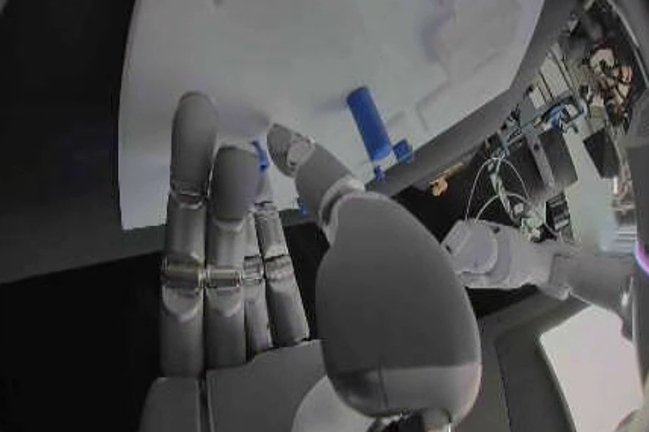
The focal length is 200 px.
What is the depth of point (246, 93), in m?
0.100
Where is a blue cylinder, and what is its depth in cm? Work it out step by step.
Location: (369, 123)
Endpoints: (356, 90), (383, 156)
Span in pixels = sqrt((383 - 356)^2 + (156 - 90)^2) = 71 px
True span ≈ 4.1 cm
Depth = focal length * true span / span in pixels = 200 * 4.1 / 71 = 11.5 cm
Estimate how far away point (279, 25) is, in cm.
7.4
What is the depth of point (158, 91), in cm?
7.2
